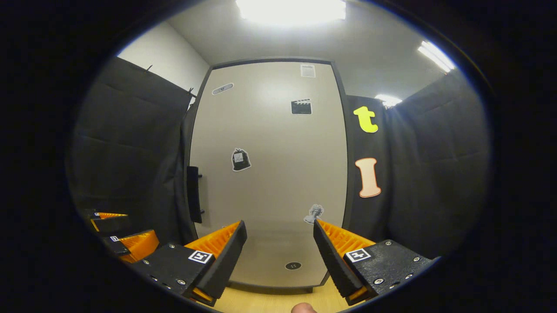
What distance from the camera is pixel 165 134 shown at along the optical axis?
82.6 centimetres

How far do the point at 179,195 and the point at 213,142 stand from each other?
866 mm

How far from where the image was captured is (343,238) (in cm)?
9.6

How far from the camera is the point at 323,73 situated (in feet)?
0.964

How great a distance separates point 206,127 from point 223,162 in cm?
11.7

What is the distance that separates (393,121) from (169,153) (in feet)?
5.705

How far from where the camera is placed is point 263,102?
0.981 ft

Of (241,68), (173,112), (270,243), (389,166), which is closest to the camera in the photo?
(270,243)

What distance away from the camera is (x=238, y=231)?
0.401 feet

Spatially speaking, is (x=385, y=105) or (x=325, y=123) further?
(x=385, y=105)

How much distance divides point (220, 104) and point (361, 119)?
3.405ft

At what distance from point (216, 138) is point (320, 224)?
28.7 cm

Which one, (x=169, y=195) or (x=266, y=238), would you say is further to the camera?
(x=169, y=195)

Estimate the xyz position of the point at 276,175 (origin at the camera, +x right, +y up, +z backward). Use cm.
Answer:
(-0.4, -3.7, -28.0)

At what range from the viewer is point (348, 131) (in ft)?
0.890

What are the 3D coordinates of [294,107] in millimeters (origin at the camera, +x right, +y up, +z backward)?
(36, 134, -291)

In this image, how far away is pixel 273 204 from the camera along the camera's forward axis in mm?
275

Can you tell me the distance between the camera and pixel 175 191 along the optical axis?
0.811 meters

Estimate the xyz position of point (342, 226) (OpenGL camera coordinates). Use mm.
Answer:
(144, -171, -256)

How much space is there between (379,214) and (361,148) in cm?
53.7

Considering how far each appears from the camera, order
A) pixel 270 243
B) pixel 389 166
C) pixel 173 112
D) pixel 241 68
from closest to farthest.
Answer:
pixel 270 243 < pixel 241 68 < pixel 389 166 < pixel 173 112

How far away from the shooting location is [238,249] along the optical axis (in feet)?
0.355

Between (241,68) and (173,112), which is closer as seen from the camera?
(241,68)
